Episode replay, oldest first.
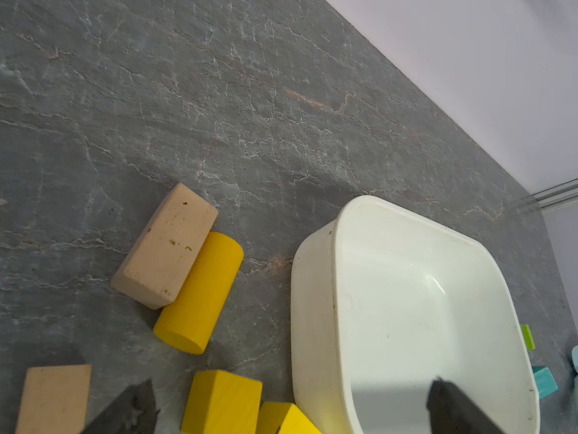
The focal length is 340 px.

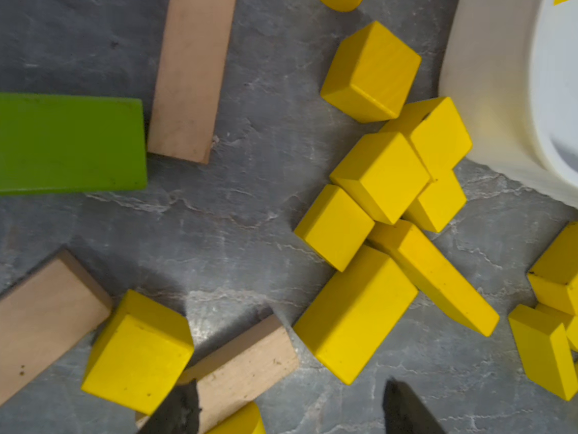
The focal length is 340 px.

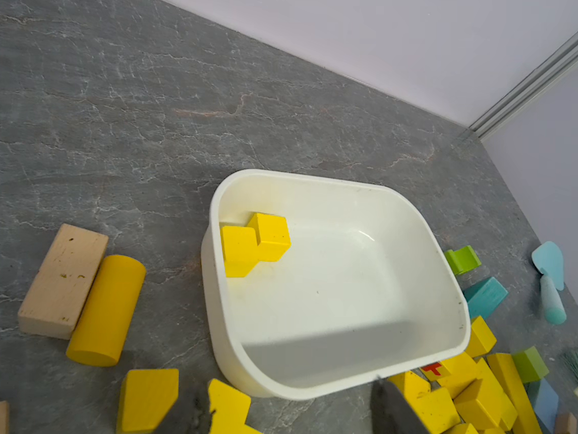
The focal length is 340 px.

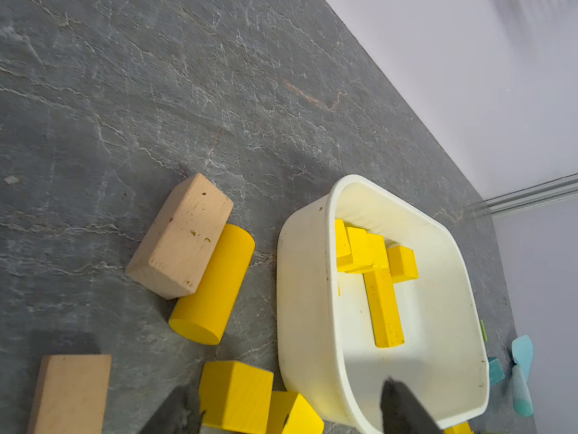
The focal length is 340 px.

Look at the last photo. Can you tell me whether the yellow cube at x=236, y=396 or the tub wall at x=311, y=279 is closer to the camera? That's the yellow cube.
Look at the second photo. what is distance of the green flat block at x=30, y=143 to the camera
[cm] 10.6cm, roughly.
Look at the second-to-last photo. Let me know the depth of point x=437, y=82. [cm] Point x=437, y=82 sits about 72.2cm away.
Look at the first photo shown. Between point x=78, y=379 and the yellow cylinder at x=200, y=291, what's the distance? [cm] Looks like 6.5cm.
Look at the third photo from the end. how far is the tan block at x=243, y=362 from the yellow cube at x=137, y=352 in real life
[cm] Roughly 5.3cm.
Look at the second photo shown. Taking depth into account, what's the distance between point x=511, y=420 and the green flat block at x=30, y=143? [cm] ~35.4cm
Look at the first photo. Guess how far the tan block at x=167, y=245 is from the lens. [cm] It's about 18.4cm away.
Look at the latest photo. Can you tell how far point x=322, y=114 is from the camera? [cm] I'd estimate 37.6cm.
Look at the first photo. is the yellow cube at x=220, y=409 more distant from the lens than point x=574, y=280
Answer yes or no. no
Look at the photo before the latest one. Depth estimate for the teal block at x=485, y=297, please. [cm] About 43.3cm.
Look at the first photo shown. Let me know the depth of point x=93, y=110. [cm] The depth is 21.1cm.
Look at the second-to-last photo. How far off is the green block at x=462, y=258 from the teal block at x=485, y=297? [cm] About 5.6cm.
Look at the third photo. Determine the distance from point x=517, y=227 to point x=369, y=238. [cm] About 42.8cm apart.
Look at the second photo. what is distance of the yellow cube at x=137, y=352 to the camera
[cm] 12.8cm from the camera.
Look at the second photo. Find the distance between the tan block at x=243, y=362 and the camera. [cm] Estimated at 16.4cm.
